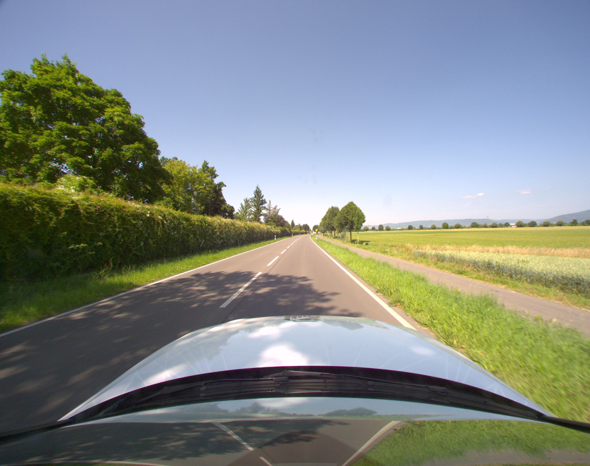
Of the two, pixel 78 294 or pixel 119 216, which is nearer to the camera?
pixel 78 294

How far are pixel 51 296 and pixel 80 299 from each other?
1.63 feet

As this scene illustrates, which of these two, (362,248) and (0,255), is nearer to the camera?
(0,255)

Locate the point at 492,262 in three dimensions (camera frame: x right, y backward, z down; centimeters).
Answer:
(879, -1005, 138)

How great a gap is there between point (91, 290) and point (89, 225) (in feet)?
10.9

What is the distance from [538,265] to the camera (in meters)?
8.67

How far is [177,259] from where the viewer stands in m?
13.1

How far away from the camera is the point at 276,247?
76.6 ft

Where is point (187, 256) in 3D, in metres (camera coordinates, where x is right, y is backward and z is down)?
(-6.92, -13.67, 1.51)

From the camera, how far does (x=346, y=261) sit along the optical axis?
10310mm

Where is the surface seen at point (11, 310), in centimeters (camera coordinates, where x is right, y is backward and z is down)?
(-590, -453, 160)

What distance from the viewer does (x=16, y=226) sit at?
19.7 feet

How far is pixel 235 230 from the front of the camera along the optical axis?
23612 mm

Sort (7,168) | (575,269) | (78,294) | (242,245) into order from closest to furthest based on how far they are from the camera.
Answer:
(78,294) → (575,269) → (7,168) → (242,245)

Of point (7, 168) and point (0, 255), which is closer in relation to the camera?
point (0, 255)

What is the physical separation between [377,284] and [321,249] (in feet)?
44.2

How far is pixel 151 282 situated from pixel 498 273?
13.8m

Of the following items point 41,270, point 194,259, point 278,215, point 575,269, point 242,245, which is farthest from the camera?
point 278,215

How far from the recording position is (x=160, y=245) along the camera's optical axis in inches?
478

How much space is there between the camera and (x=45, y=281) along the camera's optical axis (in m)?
6.70

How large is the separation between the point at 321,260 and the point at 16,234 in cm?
1073

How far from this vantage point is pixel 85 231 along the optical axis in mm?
7768

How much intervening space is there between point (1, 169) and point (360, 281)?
21.6m
